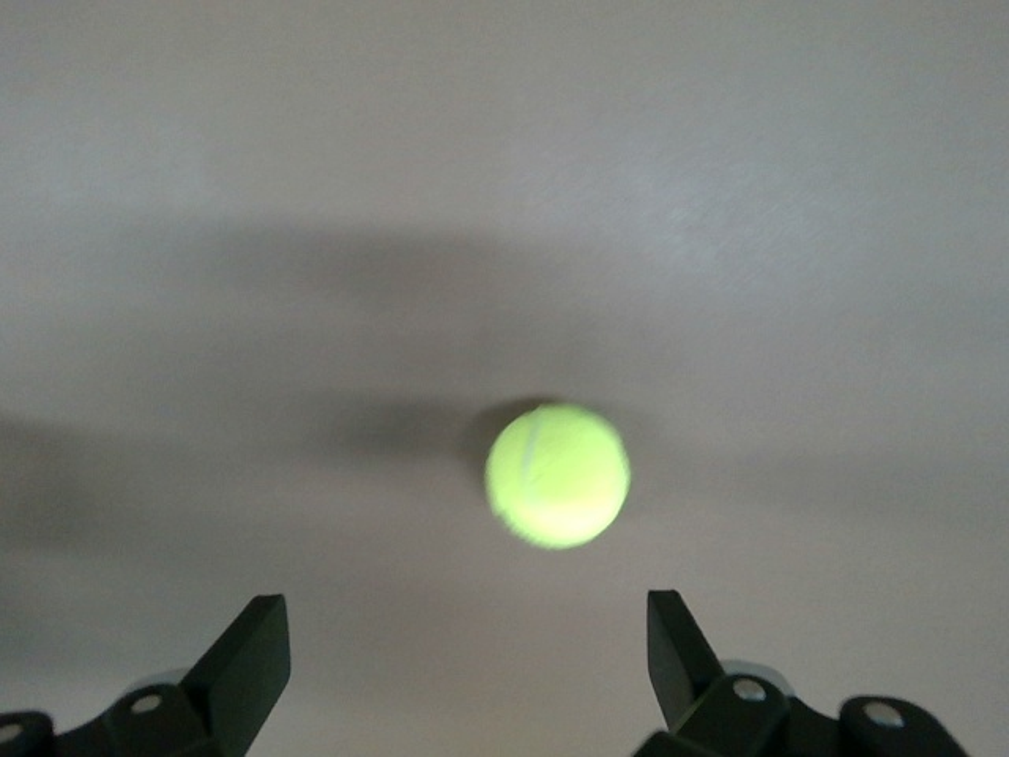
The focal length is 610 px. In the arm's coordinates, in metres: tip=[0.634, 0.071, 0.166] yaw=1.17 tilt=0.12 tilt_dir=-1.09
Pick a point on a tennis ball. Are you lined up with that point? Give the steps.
Tennis ball: pixel (558, 469)
Spot straight below the gripper: (502, 456)
Gap right in the image ≈ 0.026 m
Gap up in the image ≈ -0.003 m
Image right, in the arm's axes = (cos(yaw), sin(yaw)) = (cos(1.17), sin(1.17)) = (0.390, 0.921)
Image up, in the arm's axes = (-sin(yaw), cos(yaw)) = (-0.921, 0.390)
Move = gap right × image right + gap up × image up = 0.026 × (0.390, 0.921) + (-0.003) × (-0.921, 0.390) = (0.013, 0.023) m
Goal = tip + move = (0.634, 0.071) + (0.013, 0.023) = (0.647, 0.094) m
Length of the move = √(0.013² + 0.023²) = 0.026 m
Lined up (within 0.02 m)? 0.026 ≥ 0.02, so no
